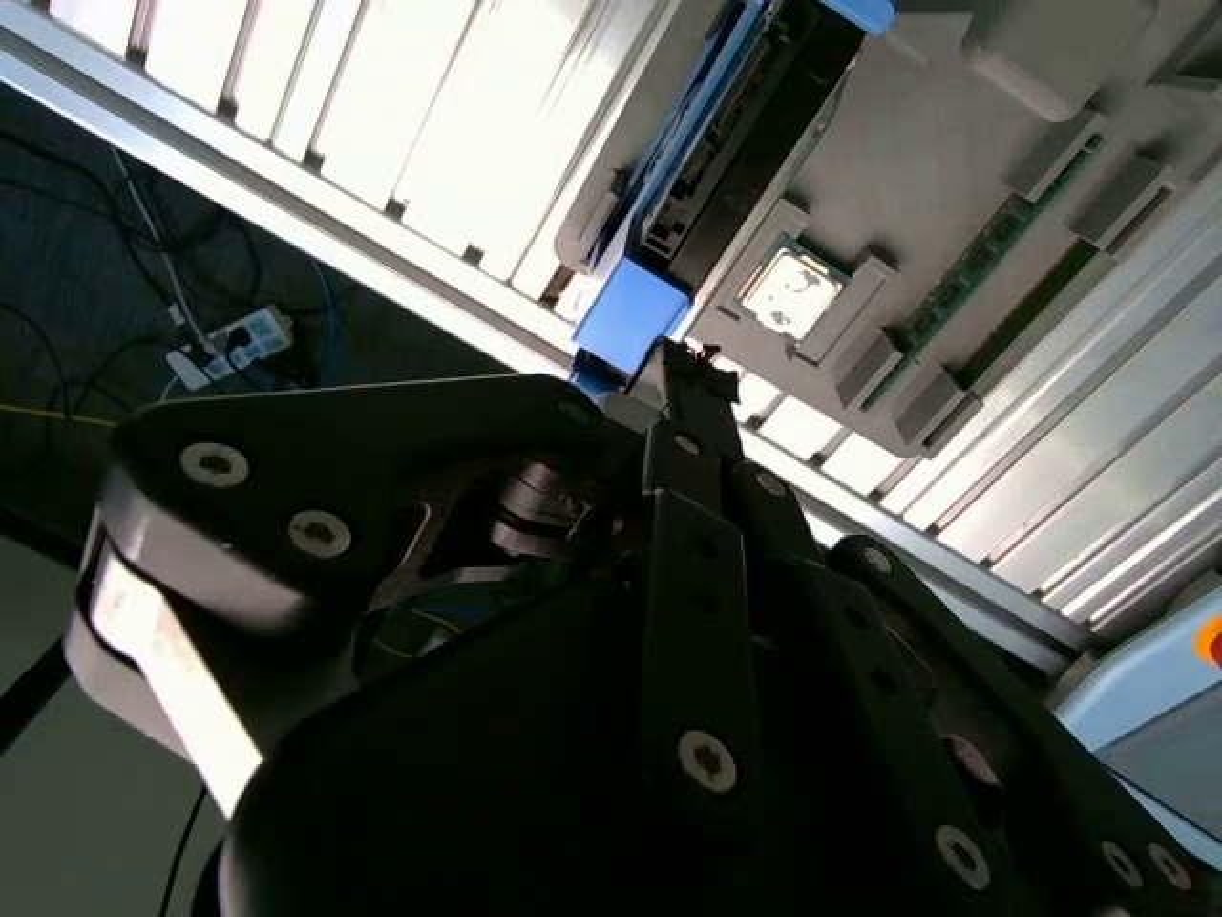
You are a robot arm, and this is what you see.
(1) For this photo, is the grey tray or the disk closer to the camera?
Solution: The disk
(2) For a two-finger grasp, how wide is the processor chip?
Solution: 1.3 inches
